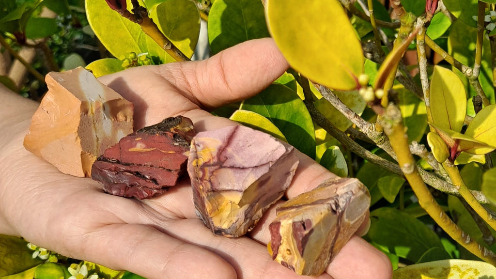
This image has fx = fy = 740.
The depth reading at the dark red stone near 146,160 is 10 inches.
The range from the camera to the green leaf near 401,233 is 11 inches.
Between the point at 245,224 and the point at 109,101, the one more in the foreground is the point at 245,224.
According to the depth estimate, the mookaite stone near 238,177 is 10 inches from the camera.
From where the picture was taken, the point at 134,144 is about 10 inches away.
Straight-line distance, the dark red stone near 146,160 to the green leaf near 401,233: 4 inches.
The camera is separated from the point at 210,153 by 10 inches.
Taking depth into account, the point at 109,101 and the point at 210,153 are 2 inches apart.
